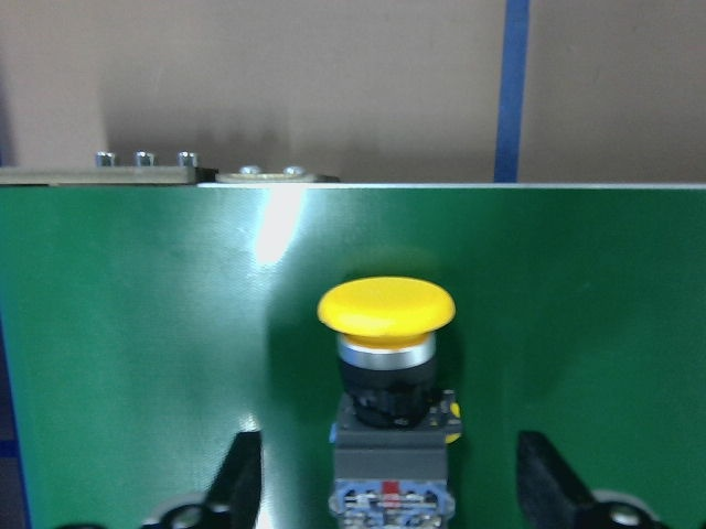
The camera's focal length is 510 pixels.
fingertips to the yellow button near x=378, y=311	4.7 centimeters
